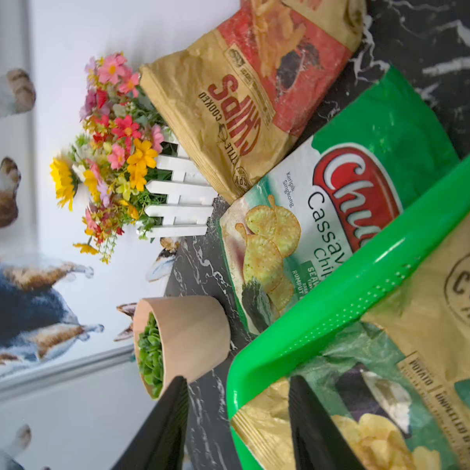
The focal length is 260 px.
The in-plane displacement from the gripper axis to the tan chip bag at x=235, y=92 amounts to 1 centimeter left and 9 centimeters up.
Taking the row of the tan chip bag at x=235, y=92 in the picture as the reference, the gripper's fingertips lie below it.
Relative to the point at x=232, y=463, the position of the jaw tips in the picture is higher.
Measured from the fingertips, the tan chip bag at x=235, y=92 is 36 centimeters away.
